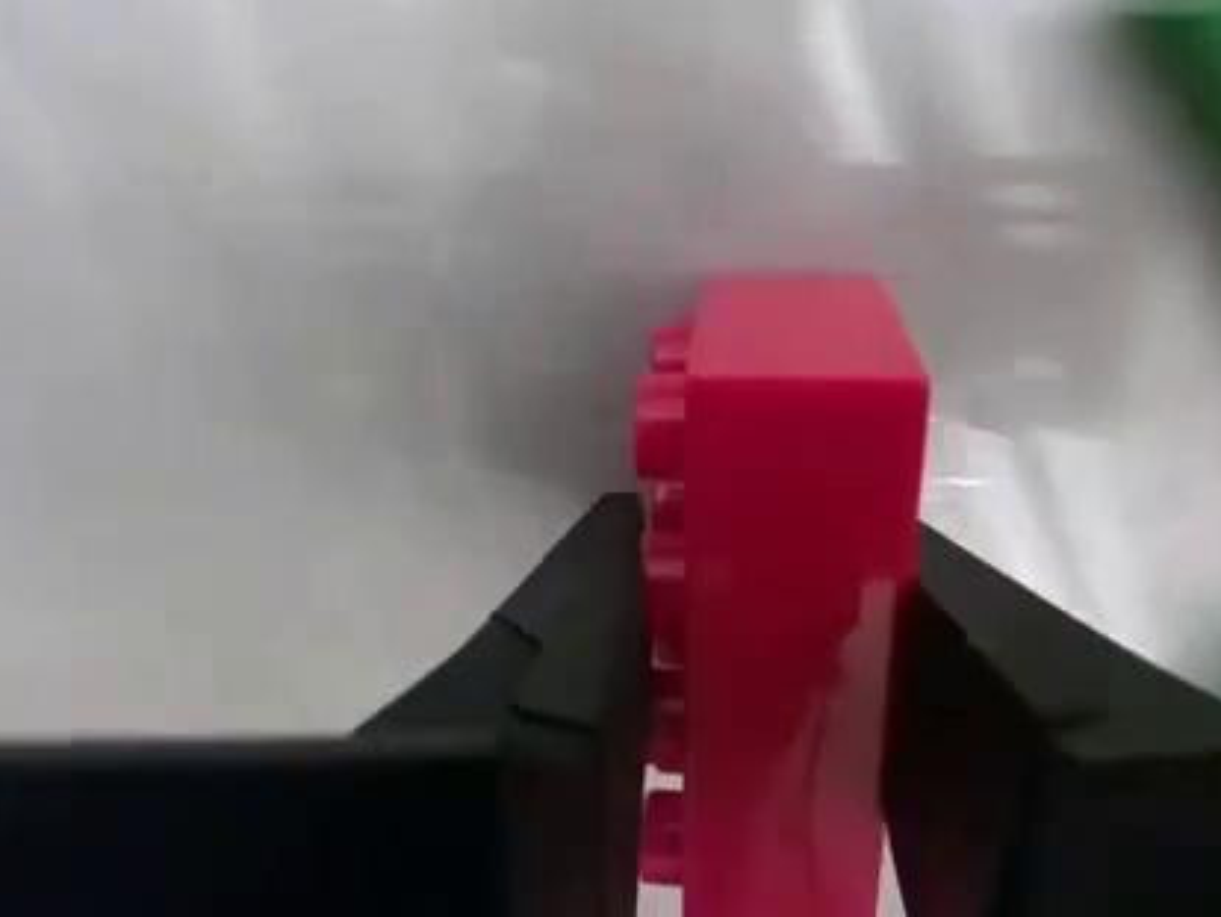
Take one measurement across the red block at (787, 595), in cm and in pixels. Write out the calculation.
True size ≈ 2.1 cm
Edge pixels: (650, 595), (898, 595)
Size in the image = 898 − 650 = 248 px
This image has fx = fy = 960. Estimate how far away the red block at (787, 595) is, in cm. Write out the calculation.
Distance from the camera = focal length × true size / size in the image = 960 × 2.1 / 248 = 8.1 cm
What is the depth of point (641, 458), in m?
0.081
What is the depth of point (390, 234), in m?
0.105
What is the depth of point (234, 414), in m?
0.112
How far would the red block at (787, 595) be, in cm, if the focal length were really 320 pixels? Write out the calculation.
Distance from the camera = focal length × true size / size in the image = 320 × 2.1 / 248 = 2.7 cm
